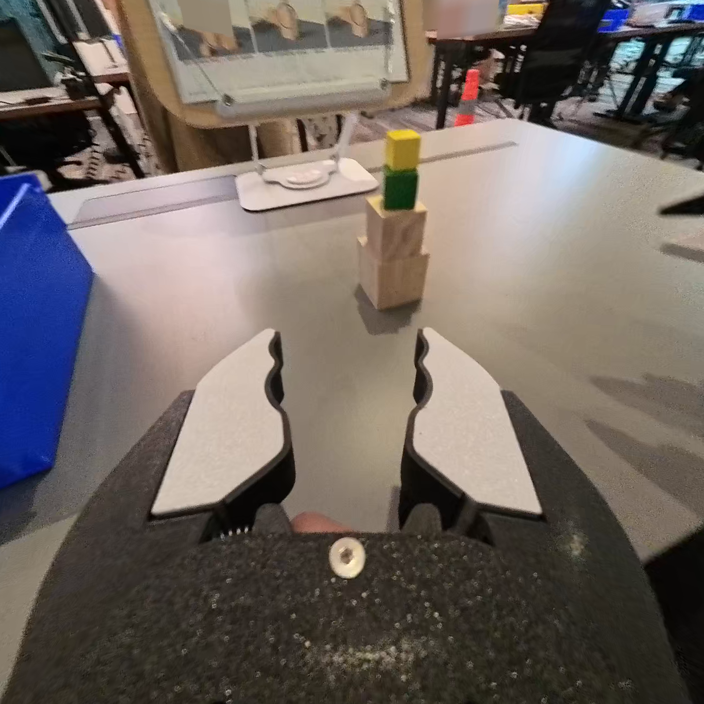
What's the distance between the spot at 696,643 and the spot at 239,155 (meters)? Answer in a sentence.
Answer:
The distance is about 1.877 metres.
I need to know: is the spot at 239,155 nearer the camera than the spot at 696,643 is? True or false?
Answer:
False.
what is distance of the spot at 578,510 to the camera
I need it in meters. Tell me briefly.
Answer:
Approximately 0.059 metres.
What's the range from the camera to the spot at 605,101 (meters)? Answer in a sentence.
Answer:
I'd say 3.671 metres.
